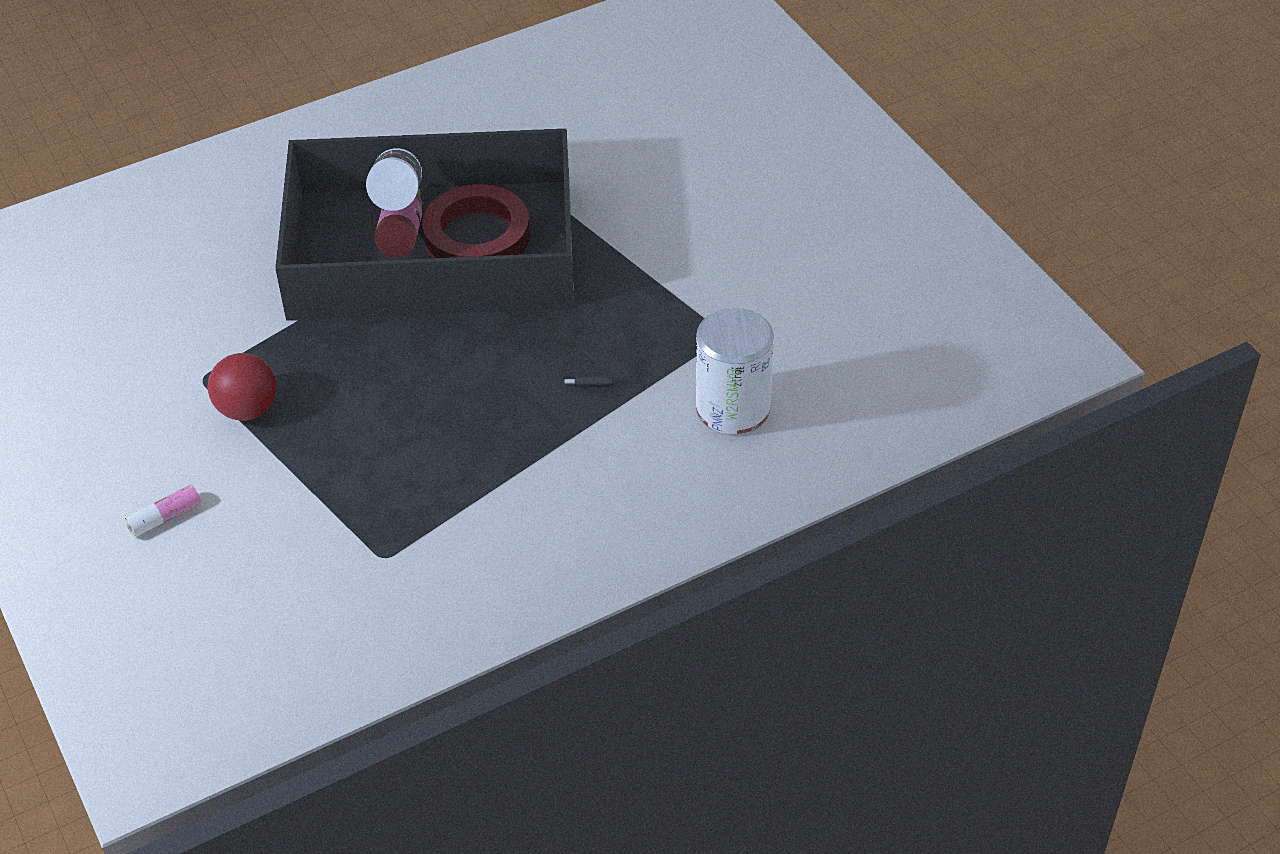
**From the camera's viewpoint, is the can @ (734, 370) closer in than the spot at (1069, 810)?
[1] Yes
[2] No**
[1]

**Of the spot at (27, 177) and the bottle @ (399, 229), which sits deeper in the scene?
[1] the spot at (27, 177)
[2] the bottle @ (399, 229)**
[1]

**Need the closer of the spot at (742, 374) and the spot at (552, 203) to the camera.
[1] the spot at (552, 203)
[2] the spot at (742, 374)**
[2]

